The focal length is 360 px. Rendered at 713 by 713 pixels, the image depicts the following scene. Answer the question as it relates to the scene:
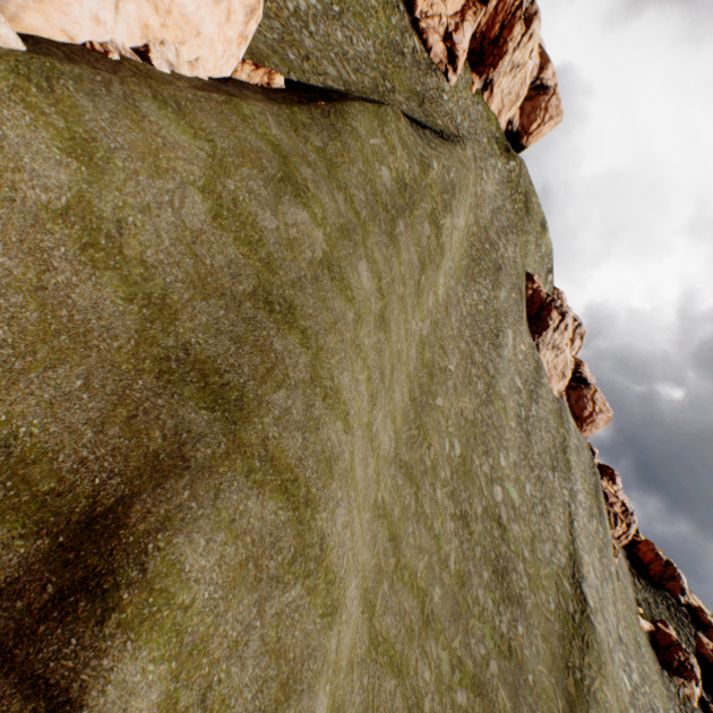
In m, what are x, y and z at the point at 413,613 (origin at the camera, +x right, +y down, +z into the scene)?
(2.48, 11.11, 15.60)

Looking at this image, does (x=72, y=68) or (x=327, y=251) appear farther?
(x=327, y=251)

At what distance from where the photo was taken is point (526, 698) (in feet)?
63.5

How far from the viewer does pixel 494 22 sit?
47.4 metres

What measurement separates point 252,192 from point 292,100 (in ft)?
26.6

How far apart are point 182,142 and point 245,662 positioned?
1260 cm

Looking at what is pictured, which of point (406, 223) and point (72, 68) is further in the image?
point (406, 223)

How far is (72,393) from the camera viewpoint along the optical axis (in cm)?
698

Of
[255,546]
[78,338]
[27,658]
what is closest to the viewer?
[27,658]

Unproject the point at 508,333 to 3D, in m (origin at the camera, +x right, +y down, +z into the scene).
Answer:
(16.10, -2.45, 38.30)

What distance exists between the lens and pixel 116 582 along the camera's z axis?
6.11 metres

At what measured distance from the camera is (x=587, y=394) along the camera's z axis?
53.6 meters

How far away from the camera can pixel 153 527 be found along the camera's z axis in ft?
22.2

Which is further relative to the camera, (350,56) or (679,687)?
(679,687)

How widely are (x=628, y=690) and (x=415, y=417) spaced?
35710mm

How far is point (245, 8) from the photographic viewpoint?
14.1 metres

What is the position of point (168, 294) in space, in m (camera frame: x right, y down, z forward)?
(-4.53, -1.48, 8.71)

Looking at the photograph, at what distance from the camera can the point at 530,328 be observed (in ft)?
163

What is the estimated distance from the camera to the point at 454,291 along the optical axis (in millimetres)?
29489

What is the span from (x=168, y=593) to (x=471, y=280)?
109 feet

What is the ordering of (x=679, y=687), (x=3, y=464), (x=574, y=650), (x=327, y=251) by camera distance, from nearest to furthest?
(x=3, y=464) < (x=327, y=251) < (x=574, y=650) < (x=679, y=687)

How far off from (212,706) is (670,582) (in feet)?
239

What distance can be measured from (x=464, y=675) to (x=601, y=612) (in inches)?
932
